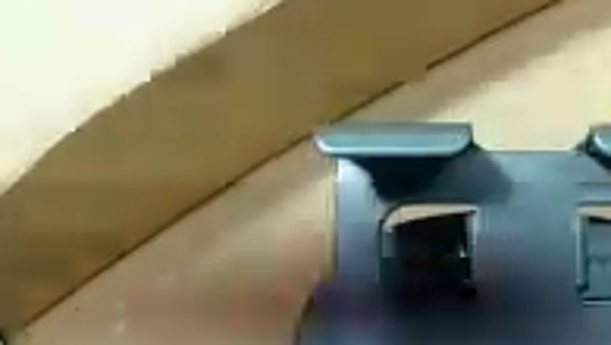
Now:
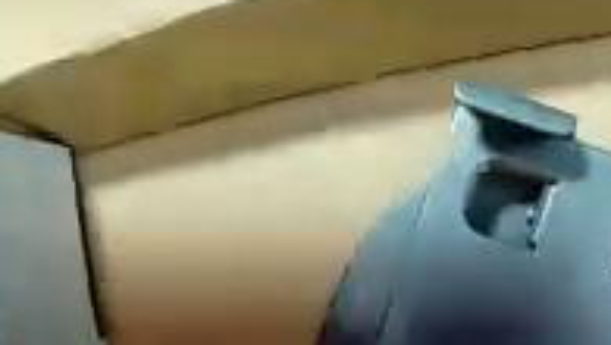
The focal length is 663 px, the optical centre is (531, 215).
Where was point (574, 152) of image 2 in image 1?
[486, 165]
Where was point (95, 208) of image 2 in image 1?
out of view
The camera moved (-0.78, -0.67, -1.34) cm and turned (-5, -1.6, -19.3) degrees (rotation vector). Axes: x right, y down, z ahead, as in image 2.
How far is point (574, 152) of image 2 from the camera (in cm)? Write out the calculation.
Same point in image 1: (486, 165)
Lens distortion: small
Corrected for the turn = (486, 165) rotated by (5, 1.6, 19.3) degrees = (533, 98)
Parallax in y = 98 - 152 = -54 px
Pixels from centre = 98 - 215 = -117 px
Depth = (focal length × move down - pixels from centre × move ahead) / parallax = (663 × (-0.67) - (-117) × (-1.34)) / (-54) = (-444.21 - 156.78) / (-54) = -600.99 / (-54) = 11.1 cm
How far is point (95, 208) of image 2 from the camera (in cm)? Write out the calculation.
Same point in image 1: out of view, so can't triangulate
Depth by eye ≈ 12.8 cm
